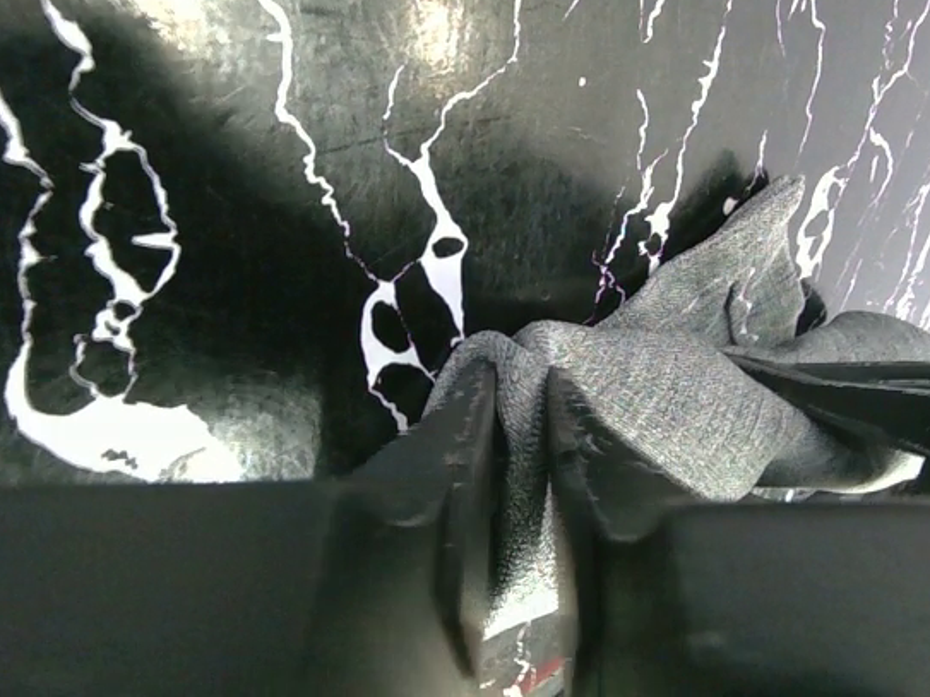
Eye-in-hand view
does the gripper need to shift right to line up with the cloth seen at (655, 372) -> yes
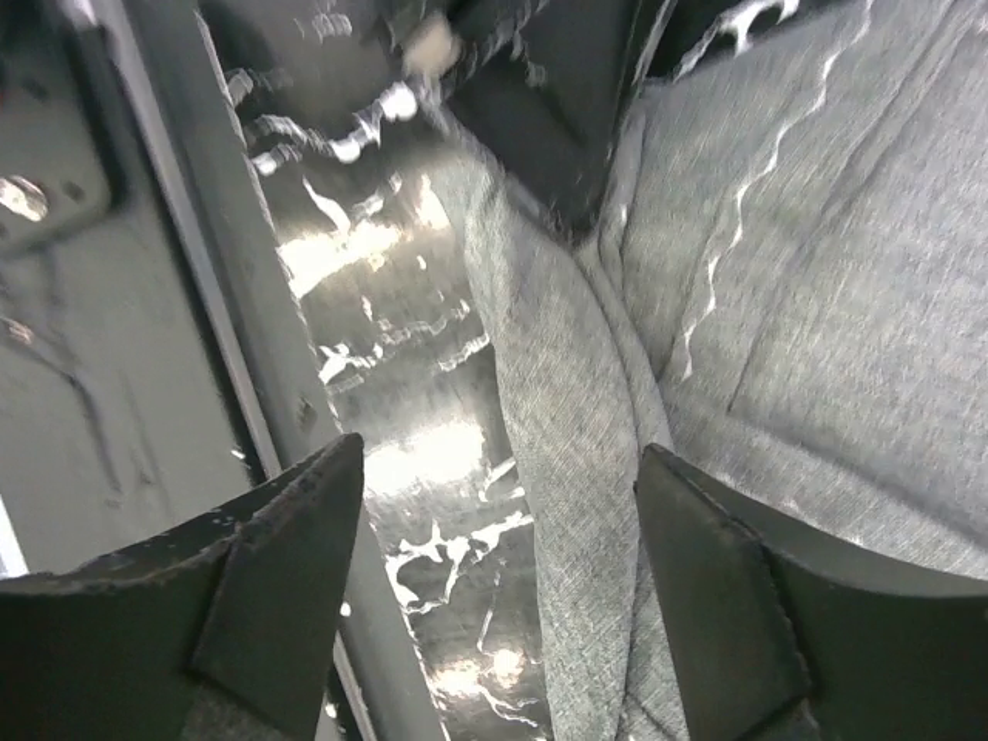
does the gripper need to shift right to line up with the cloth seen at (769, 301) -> yes
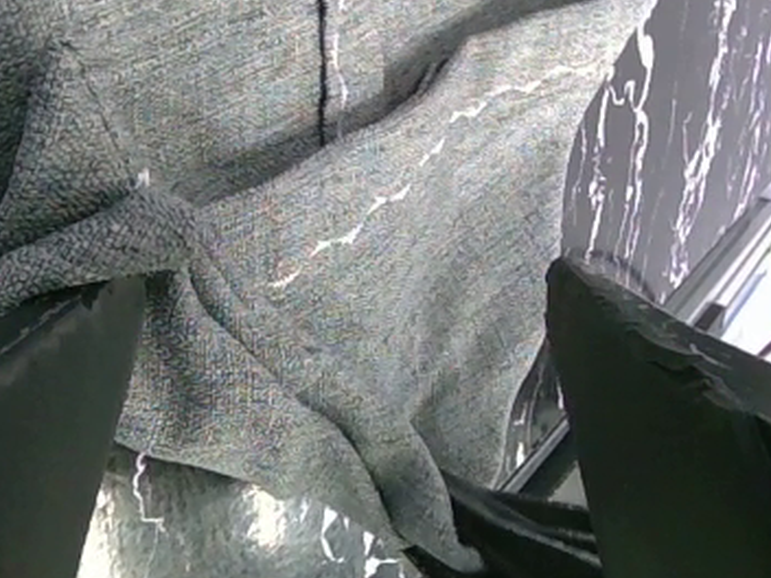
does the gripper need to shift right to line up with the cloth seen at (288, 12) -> no
